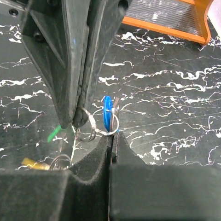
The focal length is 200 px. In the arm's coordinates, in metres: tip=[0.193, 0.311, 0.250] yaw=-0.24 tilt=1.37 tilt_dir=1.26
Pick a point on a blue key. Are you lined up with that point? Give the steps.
Blue key: pixel (106, 112)
Spot straight below the gripper: (77, 183)
Offset right in the picture ≈ -0.011 m (measured in the arm's xy plane; from this camera angle, the point appears right of the landing spot)
Offset up in the picture ≈ 0.007 m
Picture right, in the arm's axes = (cos(yaw), sin(yaw)) = (cos(-0.24), sin(-0.24)) = (0.971, -0.238)
Picture up, in the arm's axes = (-sin(yaw), cos(yaw)) = (0.238, 0.971)
Move = offset right · picture right + offset up · picture up = -0.011 · (0.971, -0.238) + 0.007 · (0.238, 0.971) = (-0.009, 0.009) m
New position = tip + move = (0.193, 0.311) + (-0.009, 0.009) = (0.184, 0.320) m
Distance to move = √((-0.009)² + 0.009²) = 0.013 m
Lined up (within 0.02 m)? 0.013 < 0.02, so yes
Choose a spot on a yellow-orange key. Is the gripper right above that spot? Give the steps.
Yellow-orange key: pixel (32, 163)
Spot straight below the gripper: (77, 183)
Offset right in the picture ≈ -0.079 m
Offset up in the picture ≈ 0.030 m
Picture right, in the arm's axes = (cos(yaw), sin(yaw)) = (cos(-0.24), sin(-0.24)) = (0.971, -0.238)
Picture up, in the arm's axes = (-sin(yaw), cos(yaw)) = (0.238, 0.971)
Move = offset right · picture right + offset up · picture up = -0.079 · (0.971, -0.238) + 0.030 · (0.238, 0.971) = (-0.070, 0.048) m
New position = tip + move = (0.193, 0.311) + (-0.070, 0.048) = (0.123, 0.359) m
Distance to move = √((-0.070)² + 0.048²) = 0.085 m
Lined up (within 0.02 m)? 0.085 ≥ 0.02, so no
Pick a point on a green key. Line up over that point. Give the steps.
Green key: pixel (53, 134)
Spot straight below the gripper: (77, 183)
Offset right in the picture ≈ -0.052 m
Offset up in the picture ≈ 0.083 m
Picture right, in the arm's axes = (cos(yaw), sin(yaw)) = (cos(-0.24), sin(-0.24)) = (0.971, -0.238)
Picture up, in the arm's axes = (-sin(yaw), cos(yaw)) = (0.238, 0.971)
Move = offset right · picture right + offset up · picture up = -0.052 · (0.971, -0.238) + 0.083 · (0.238, 0.971) = (-0.031, 0.093) m
New position = tip + move = (0.193, 0.311) + (-0.031, 0.093) = (0.162, 0.404) m
Distance to move = √((-0.031)² + 0.093²) = 0.098 m
Already lined up (within 0.02 m)? 0.098 ≥ 0.02, so no
